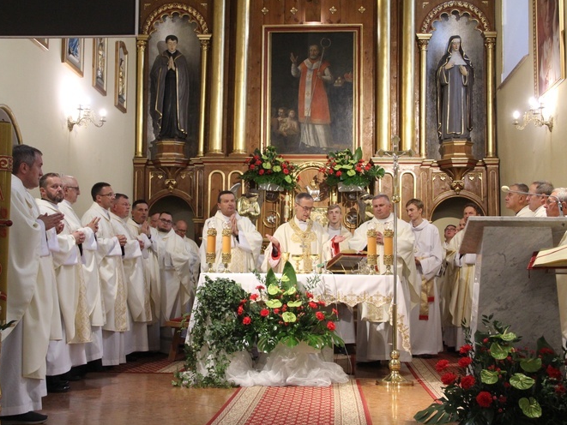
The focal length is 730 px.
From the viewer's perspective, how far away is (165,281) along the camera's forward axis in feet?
34.4

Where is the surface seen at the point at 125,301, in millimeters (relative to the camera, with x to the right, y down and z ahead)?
(-1825, 1027, 8493)

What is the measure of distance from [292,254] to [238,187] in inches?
150

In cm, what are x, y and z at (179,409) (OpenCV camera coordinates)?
(-84, 160, 596)

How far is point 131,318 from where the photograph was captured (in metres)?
9.09

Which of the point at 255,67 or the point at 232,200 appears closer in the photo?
the point at 232,200

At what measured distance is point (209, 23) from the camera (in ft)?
44.0

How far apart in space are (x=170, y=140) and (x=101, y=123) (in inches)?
86.1

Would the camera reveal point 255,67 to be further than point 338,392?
Yes

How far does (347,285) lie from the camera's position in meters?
7.36

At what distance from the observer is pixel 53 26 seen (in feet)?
15.0

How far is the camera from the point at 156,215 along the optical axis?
1161 cm

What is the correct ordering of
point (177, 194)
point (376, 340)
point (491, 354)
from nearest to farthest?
point (491, 354) → point (376, 340) → point (177, 194)

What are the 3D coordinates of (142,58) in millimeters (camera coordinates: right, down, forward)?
(-2555, -2797, 13340)

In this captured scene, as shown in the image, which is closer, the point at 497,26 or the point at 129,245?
the point at 129,245

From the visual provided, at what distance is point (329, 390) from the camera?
6.85 m

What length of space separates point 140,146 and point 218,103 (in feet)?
5.49

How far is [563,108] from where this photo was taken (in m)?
8.71

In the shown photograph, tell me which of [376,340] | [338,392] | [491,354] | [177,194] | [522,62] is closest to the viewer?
[491,354]

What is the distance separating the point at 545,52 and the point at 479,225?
541 cm

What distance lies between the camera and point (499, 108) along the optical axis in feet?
41.3

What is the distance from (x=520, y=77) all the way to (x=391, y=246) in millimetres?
4953

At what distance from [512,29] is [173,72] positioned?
589cm
